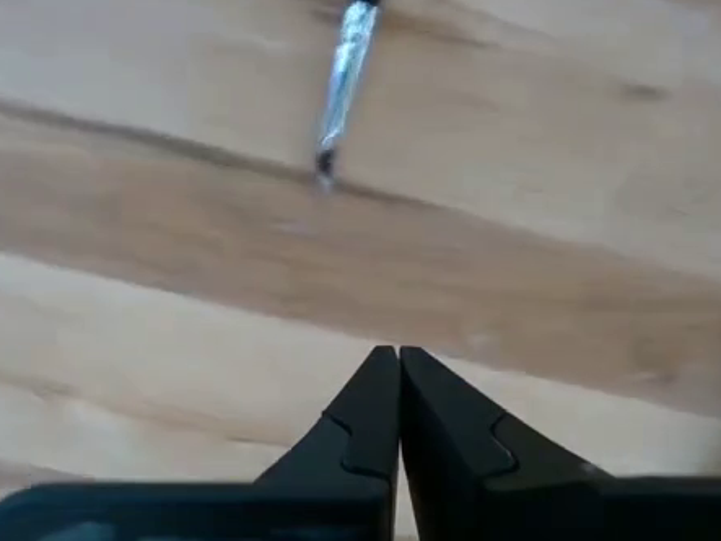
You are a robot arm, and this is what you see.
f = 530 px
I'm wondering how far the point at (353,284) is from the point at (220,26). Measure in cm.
7
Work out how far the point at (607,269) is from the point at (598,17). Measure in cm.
6
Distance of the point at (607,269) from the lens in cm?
14
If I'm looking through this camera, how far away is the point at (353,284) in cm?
14
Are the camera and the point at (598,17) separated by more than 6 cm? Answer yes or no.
Yes
